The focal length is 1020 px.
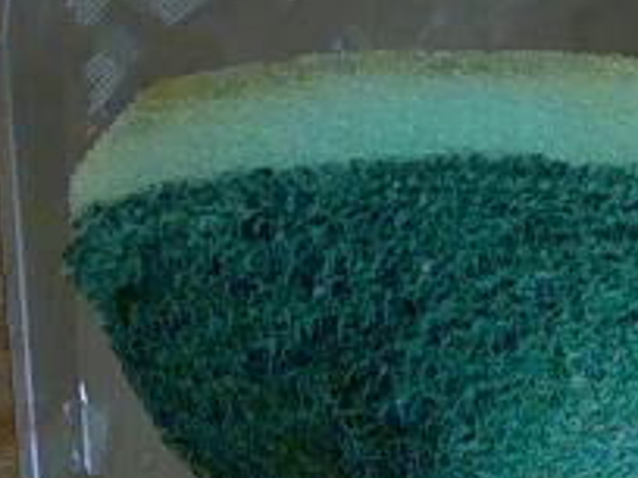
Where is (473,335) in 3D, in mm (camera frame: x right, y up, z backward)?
(11, -7, -72)

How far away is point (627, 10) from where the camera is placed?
0.246m

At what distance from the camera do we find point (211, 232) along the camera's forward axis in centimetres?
7.2

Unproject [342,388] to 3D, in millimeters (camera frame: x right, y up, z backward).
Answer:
(2, -11, -75)

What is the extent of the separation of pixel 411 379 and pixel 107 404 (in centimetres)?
17.3

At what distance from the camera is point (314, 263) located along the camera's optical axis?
0.234 ft

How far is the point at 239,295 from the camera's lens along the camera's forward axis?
0.073 metres

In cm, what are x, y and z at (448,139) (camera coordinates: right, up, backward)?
(0.9, 0.7, -7.1)

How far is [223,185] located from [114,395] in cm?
17.3

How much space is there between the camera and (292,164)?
0.235 feet

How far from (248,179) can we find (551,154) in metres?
0.021

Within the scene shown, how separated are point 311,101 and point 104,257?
1.9 centimetres

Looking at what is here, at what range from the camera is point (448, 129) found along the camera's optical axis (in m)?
0.072

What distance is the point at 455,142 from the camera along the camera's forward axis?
0.071m

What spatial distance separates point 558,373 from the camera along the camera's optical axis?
74mm

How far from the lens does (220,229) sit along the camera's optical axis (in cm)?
7.2
